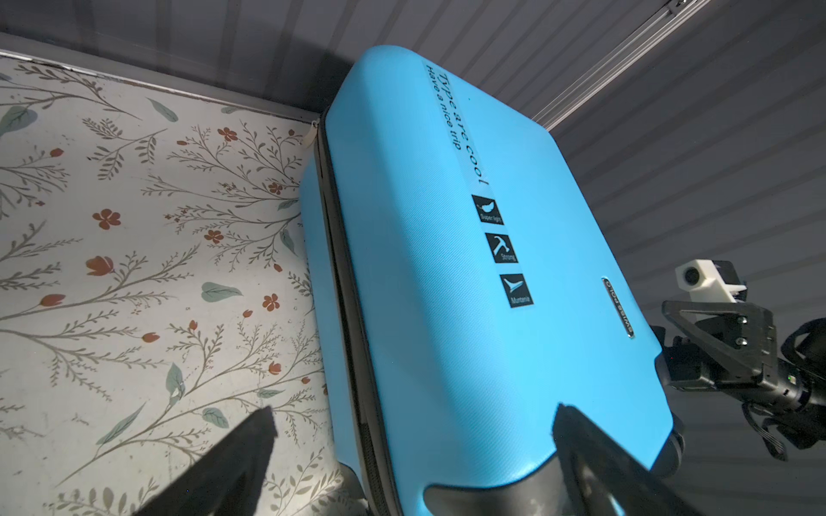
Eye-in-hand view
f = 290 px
Input: Which way must you shift to be aligned with the luggage: left or right?
A) left
B) right
Output: B
Input: Please report the distance between the lens and the luggage.
A) 336 millimeters
B) 159 millimeters
C) 489 millimeters
D) 231 millimeters
Output: B
